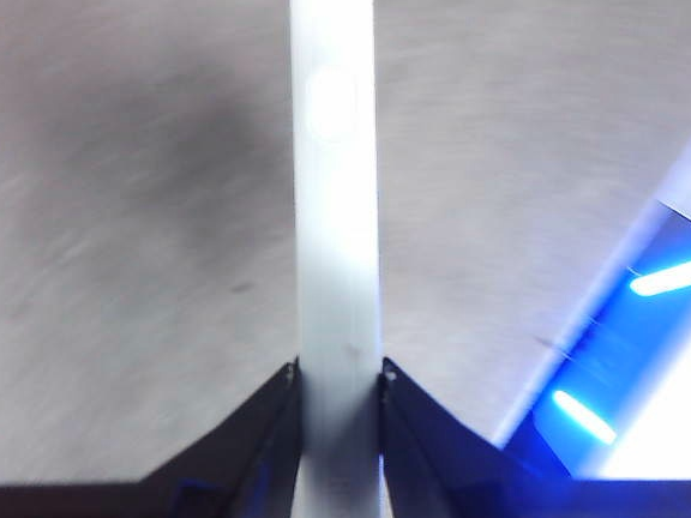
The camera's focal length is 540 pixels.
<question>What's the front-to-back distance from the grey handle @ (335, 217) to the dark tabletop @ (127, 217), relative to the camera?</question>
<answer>184 mm</answer>
